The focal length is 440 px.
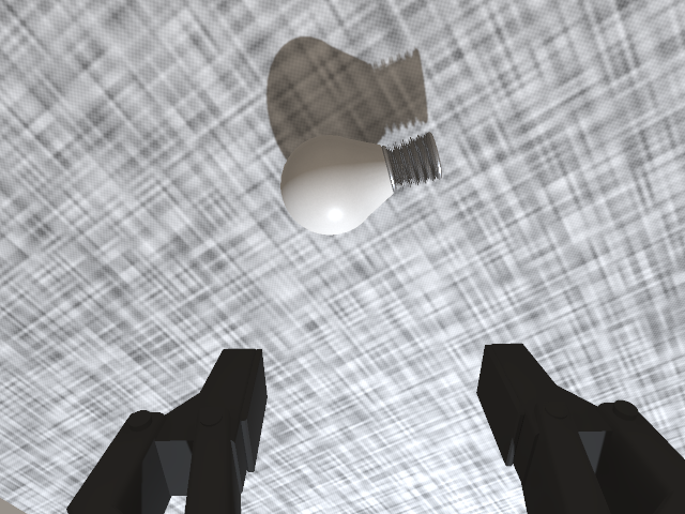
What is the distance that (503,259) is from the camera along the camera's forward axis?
285mm

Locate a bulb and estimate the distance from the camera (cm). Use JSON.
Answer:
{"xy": [351, 179], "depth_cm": 21.1}

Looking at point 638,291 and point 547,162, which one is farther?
point 638,291

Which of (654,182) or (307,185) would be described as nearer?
(307,185)

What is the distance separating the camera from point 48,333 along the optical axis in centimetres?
31.7

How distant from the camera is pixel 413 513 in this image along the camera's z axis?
1.373 ft

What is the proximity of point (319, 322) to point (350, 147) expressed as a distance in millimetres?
140

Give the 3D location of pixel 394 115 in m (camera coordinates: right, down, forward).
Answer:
(0.029, -0.078, 0.242)

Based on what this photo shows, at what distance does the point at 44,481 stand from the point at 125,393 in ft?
0.491

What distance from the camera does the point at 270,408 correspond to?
0.352 m

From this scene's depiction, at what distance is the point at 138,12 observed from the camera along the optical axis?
0.719 feet

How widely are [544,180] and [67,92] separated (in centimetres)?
27.3

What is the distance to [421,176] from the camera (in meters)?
0.231

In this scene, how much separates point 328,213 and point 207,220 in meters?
0.097

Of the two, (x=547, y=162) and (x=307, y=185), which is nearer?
(x=307, y=185)

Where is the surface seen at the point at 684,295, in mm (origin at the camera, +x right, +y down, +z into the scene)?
(232, 26, 297)

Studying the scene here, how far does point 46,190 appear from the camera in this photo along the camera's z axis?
26.5cm

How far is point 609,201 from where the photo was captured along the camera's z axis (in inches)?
10.45
